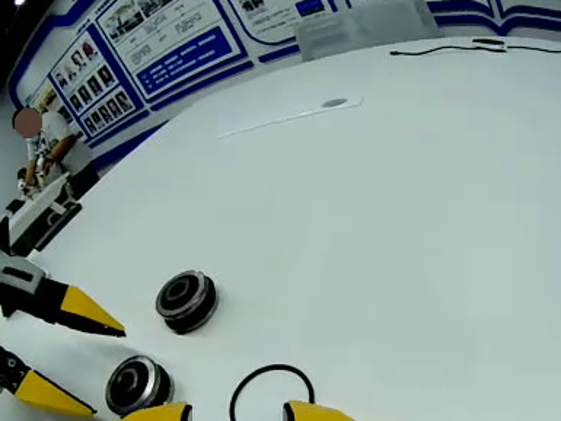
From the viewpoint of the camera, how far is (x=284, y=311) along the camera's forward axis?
17.4 centimetres

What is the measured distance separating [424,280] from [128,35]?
9.551 ft

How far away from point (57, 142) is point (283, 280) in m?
2.455

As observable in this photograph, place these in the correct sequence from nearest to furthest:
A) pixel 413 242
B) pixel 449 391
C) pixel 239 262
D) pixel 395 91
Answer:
pixel 449 391
pixel 413 242
pixel 239 262
pixel 395 91

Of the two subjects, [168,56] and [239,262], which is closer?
[239,262]

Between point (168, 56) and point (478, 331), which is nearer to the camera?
point (478, 331)

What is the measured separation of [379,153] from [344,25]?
0.809 meters

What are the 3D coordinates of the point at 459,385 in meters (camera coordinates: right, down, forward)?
(0.081, 0.070, 0.101)

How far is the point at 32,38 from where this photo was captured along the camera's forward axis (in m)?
2.305

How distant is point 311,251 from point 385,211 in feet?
0.203

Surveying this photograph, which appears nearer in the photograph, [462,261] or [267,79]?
[462,261]

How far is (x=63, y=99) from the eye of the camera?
2.846 metres

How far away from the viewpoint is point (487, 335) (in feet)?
0.372

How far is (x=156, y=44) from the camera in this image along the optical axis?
2.191m

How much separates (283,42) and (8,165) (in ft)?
12.951

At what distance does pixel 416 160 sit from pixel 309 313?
171 millimetres

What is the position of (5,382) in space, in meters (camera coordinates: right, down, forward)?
(-0.153, 0.091, 0.100)

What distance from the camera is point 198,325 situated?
0.186 m

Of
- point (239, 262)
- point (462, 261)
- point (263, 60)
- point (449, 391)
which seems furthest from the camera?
point (263, 60)

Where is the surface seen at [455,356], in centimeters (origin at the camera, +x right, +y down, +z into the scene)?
(8.3, 6.1, 11.3)

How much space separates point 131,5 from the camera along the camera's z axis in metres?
1.956

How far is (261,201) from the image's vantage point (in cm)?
29.3

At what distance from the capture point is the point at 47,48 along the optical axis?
7.832 feet
